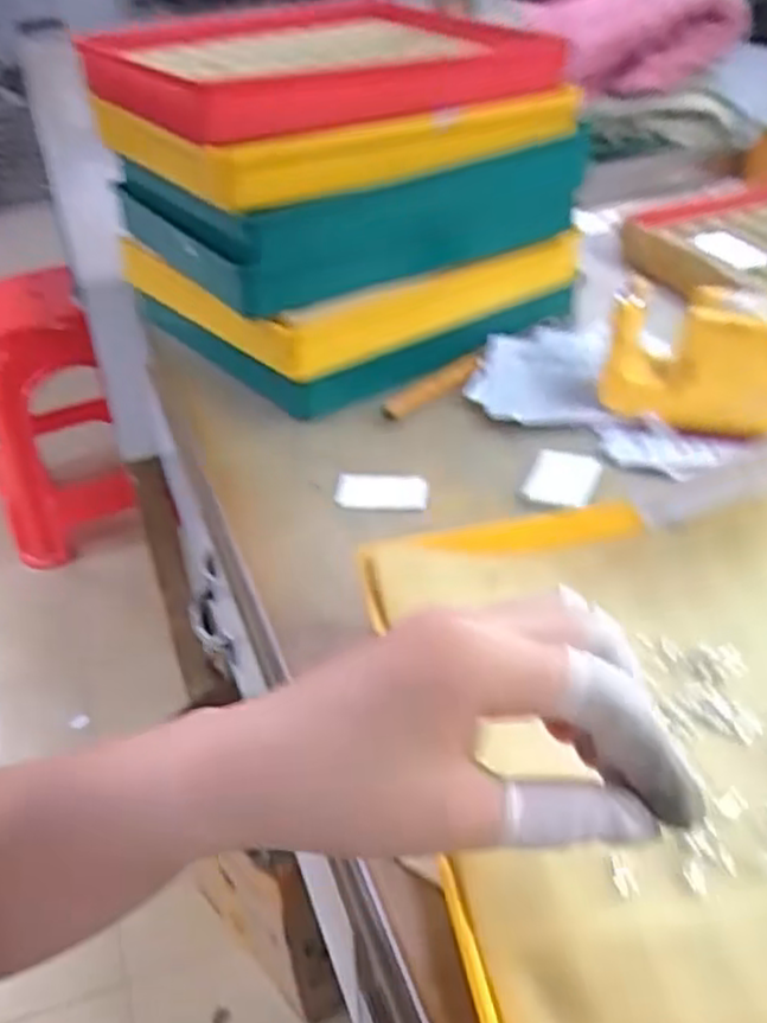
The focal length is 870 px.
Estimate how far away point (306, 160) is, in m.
0.609
